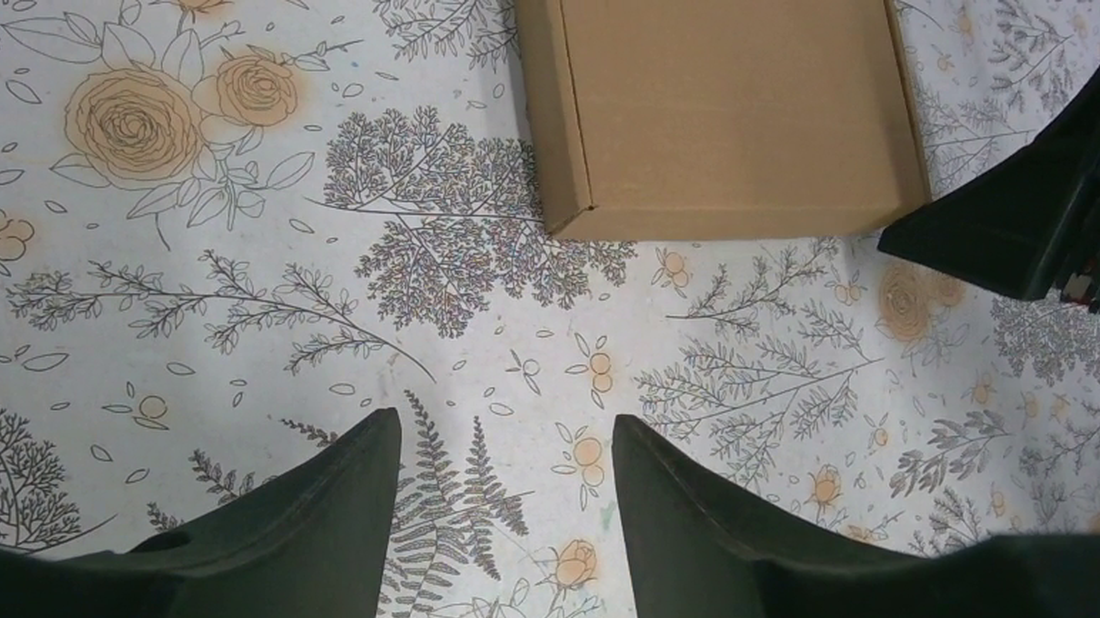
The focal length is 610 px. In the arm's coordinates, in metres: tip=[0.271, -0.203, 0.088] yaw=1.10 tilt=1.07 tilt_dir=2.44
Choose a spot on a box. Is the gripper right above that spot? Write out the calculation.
Box: pixel (723, 120)
Spot straight below the gripper: (425, 431)
Gap right in the image ≈ 0.114 m
Gap up in the image ≈ 0.129 m
Image right, in the arm's axes = (cos(yaw), sin(yaw)) = (cos(1.10), sin(1.10)) = (0.454, 0.891)
Image up, in the arm's axes = (-sin(yaw), cos(yaw)) = (-0.891, 0.454)
Move = gap right × image right + gap up × image up = 0.114 × (0.454, 0.891) + 0.129 × (-0.891, 0.454) = (-0.063, 0.160) m
Goal = tip + move = (0.271, -0.203) + (-0.063, 0.160) = (0.208, -0.043) m
Length of the move = √((-0.063)² + 0.160²) = 0.172 m
Lined up (within 0.02 m)? 0.172 ≥ 0.02, so no
